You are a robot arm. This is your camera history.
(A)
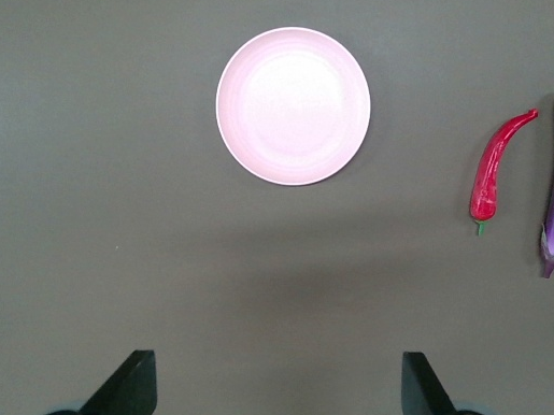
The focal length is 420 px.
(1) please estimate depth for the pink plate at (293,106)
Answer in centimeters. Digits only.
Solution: 54.7
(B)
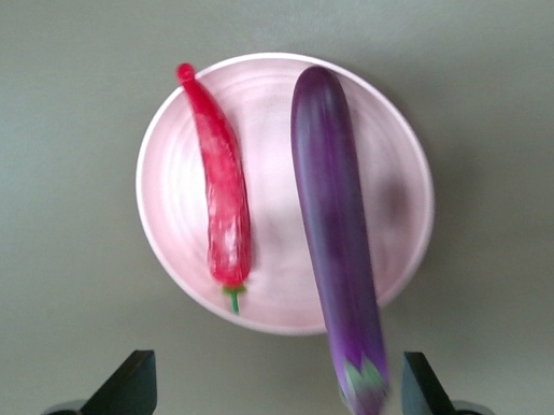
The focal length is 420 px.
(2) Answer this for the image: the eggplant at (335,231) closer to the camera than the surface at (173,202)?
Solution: Yes.
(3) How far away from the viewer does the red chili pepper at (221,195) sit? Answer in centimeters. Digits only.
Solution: 28.6
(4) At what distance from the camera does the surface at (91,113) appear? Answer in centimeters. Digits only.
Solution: 30.7
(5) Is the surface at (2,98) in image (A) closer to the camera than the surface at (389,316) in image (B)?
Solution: No.
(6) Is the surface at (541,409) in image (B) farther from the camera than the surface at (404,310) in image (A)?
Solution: No.
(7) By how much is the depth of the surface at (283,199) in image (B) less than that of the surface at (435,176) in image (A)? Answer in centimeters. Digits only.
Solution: 25.0
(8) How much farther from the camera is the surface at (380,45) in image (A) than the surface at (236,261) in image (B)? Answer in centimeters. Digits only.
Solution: 22.9
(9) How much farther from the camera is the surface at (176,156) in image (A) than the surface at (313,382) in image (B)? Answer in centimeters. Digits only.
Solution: 22.6
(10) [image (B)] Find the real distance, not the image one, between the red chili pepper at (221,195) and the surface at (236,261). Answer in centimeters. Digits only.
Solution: 4.9
